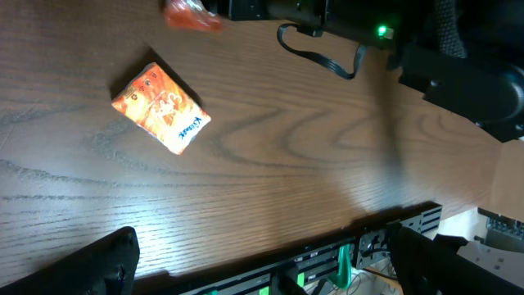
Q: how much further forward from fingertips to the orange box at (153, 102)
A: 15.5 cm
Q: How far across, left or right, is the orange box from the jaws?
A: left by 9.6 cm
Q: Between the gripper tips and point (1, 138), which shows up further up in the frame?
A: point (1, 138)
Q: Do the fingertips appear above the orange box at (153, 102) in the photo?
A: no
